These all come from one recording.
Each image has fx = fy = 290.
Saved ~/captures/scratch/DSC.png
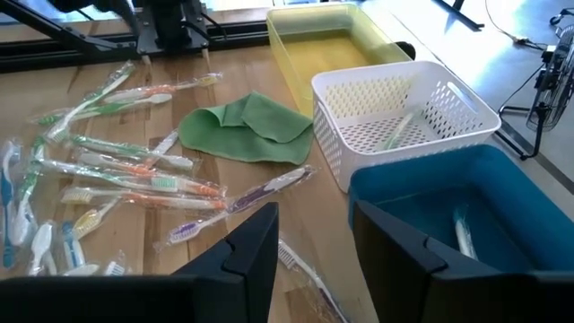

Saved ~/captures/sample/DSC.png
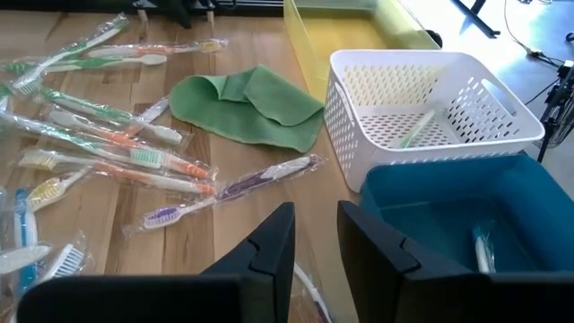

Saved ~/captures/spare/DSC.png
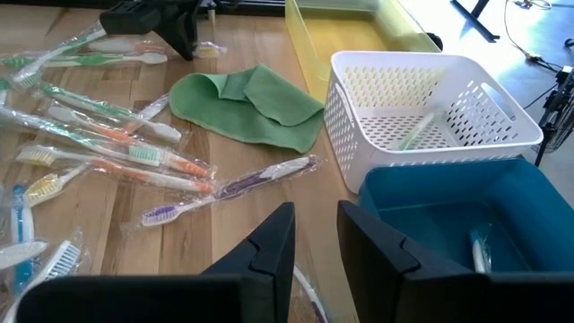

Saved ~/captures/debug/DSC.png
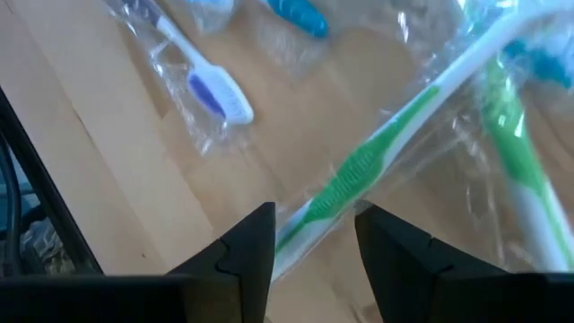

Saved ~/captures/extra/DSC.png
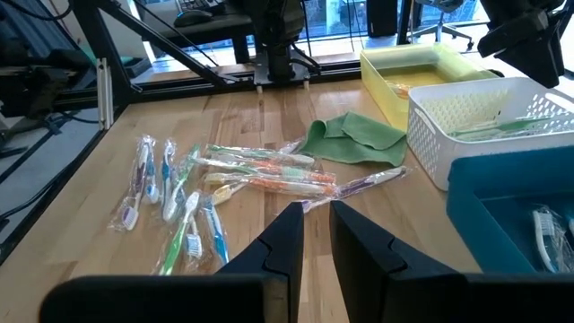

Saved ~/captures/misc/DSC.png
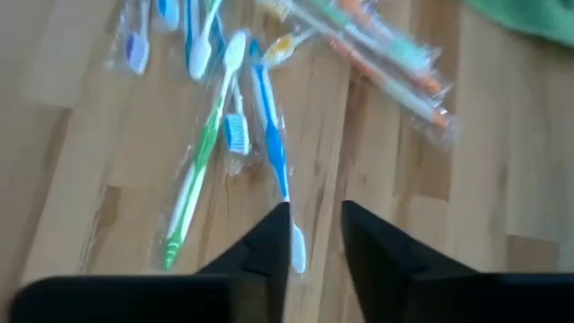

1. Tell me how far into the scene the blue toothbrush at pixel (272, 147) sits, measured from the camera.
8.6 inches.
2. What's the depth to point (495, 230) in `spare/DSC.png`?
The depth is 12.0 inches.
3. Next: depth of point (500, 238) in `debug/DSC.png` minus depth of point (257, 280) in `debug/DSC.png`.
0.9 inches behind.
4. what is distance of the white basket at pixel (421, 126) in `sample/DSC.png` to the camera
Its depth is about 14.5 inches.
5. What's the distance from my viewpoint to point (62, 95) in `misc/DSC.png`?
Roughly 9.3 inches from the viewpoint.
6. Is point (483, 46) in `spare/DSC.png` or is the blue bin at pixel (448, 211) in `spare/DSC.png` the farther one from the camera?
Looks like point (483, 46) in `spare/DSC.png`.
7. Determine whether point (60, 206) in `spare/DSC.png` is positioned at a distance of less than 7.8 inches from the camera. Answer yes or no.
no
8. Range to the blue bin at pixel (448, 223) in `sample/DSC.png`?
That's 11.7 inches.
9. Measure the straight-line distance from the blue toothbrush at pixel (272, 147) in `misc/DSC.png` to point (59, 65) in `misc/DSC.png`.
That's roughly 7.7 inches.
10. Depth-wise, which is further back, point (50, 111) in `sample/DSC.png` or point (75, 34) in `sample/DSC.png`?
It would be point (75, 34) in `sample/DSC.png`.
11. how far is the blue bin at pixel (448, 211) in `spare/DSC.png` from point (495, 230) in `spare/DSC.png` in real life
About 2.0 inches apart.
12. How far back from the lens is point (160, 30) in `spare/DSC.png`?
It's about 14.0 inches away.
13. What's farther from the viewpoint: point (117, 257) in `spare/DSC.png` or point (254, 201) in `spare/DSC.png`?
The more distant is point (254, 201) in `spare/DSC.png`.
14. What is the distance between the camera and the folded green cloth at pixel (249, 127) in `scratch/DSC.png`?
Roughly 16.2 inches from the viewpoint.
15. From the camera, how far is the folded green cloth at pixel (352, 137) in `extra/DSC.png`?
Around 18.5 inches.
